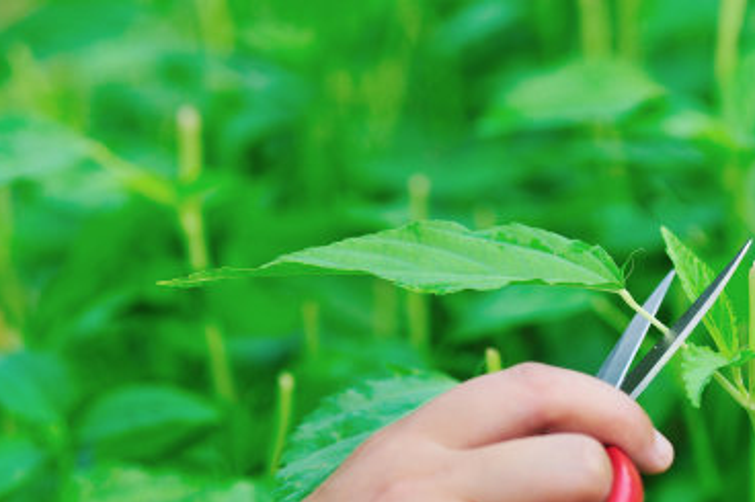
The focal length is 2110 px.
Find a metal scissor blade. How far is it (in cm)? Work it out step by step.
Location: (682, 328)
Edge pixels: (628, 392), (753, 240)
Apparent size = √((753 − 628)² + (392 − 240)²) = 197 px
Physical size ≈ 6.2 cm
Distance = focal length × physical size ÷ apparent size = 2110 × 6.2 ÷ 197 = 66.4 cm
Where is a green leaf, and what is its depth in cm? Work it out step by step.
Location: (444, 259)
Edge pixels: (165, 283), (608, 259)
Apparent size = √((608 − 165)² + (283 − 259)²) = 444 px
Physical size ≈ 14.0 cm
Distance = focal length × physical size ÷ apparent size = 2110 × 14.0 ÷ 444 = 66.5 cm
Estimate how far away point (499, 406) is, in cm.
63.9
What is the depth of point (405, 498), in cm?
62.6
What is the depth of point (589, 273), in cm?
65.9
